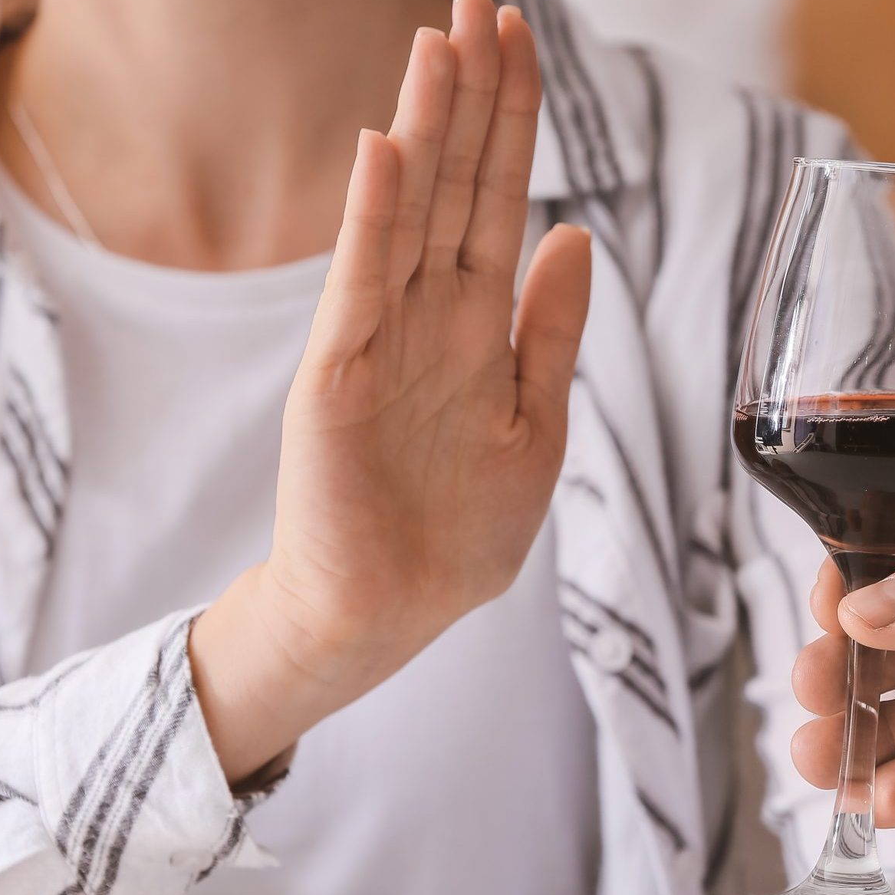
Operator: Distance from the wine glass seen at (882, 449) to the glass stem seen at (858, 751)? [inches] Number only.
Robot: 3.2
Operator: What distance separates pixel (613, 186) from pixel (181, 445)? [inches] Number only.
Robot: 6.8
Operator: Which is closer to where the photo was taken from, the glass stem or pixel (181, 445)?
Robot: glass stem
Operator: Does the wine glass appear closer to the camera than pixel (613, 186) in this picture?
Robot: yes
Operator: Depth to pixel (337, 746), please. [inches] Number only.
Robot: 34.1
